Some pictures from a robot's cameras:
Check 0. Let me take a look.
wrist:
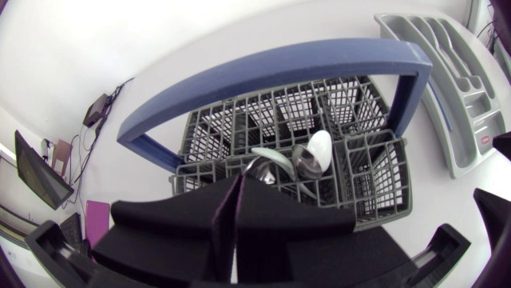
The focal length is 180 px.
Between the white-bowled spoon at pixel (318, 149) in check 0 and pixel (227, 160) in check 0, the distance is 8.0 cm.
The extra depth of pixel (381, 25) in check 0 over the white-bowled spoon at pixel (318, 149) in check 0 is 15.7 cm.
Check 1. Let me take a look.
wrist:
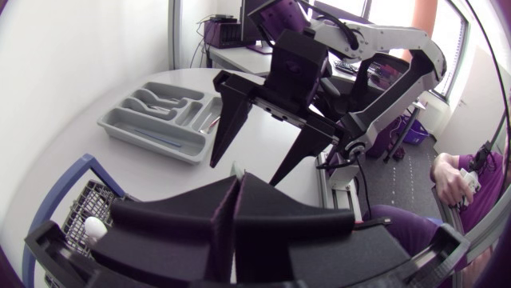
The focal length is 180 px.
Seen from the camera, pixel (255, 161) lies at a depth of 44.5 cm.
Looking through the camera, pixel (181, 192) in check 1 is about 35.0 cm away.
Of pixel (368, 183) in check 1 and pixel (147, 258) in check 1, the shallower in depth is pixel (147, 258) in check 1.
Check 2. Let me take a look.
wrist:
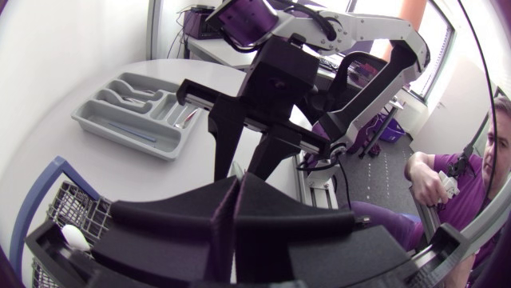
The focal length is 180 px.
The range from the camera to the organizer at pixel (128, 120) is 40.8 cm.
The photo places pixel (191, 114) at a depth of 51.7 cm.
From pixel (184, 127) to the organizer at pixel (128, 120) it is 16.0 cm.
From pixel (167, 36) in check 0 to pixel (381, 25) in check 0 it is 67.2 cm.
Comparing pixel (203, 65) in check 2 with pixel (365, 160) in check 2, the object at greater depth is pixel (365, 160) in check 2.
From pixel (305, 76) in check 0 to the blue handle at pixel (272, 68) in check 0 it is 1.3 cm.
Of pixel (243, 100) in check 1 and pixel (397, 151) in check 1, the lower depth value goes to pixel (243, 100) in check 1.
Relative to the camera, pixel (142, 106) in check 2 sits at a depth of 46.2 cm.
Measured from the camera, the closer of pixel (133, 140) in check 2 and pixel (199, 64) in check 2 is pixel (133, 140) in check 2.
